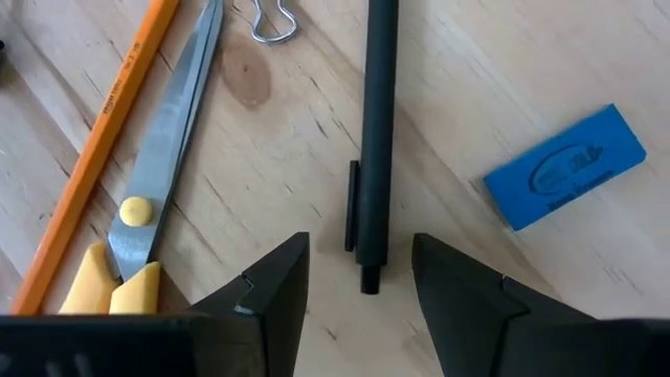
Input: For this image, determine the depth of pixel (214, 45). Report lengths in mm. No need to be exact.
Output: The range from the camera to pixel (214, 45) is 116 mm.
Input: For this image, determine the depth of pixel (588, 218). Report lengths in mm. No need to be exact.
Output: The range from the camera to pixel (588, 218) is 105 mm.
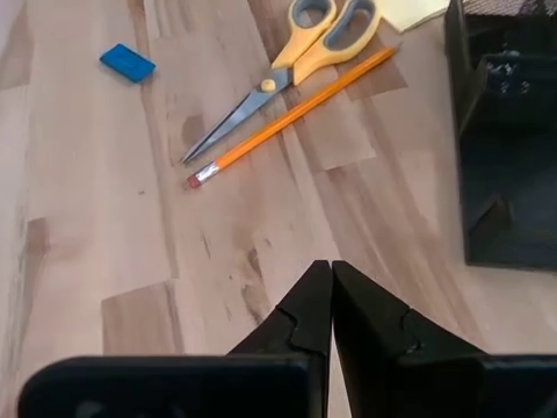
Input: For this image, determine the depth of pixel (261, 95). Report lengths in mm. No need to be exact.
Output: The range from the camera to pixel (261, 95) is 261 mm.
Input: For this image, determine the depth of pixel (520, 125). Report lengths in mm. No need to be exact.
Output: The range from the camera to pixel (520, 125) is 224 mm.
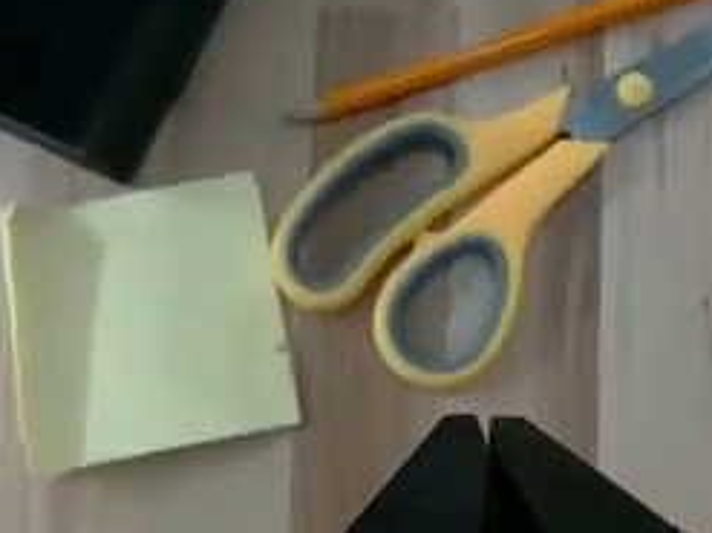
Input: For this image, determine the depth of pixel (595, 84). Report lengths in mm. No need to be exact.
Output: The range from the camera to pixel (595, 84) is 277 mm.
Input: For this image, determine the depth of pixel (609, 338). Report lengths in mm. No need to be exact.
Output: The range from the camera to pixel (609, 338) is 265 mm.
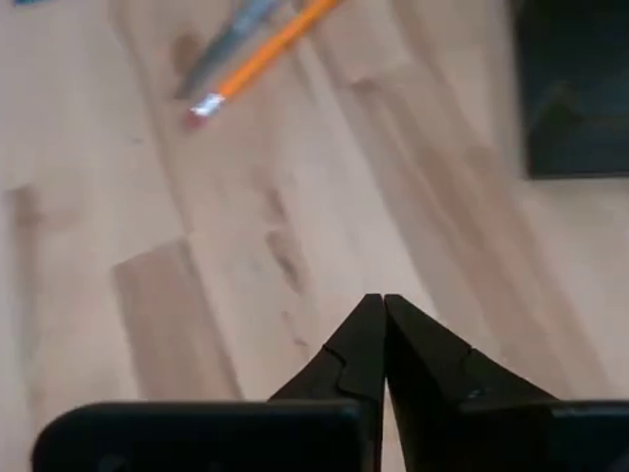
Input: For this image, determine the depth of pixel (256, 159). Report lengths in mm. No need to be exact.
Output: The range from the camera to pixel (256, 159) is 209 mm.
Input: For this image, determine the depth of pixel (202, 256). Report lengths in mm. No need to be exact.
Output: The range from the camera to pixel (202, 256) is 199 mm.
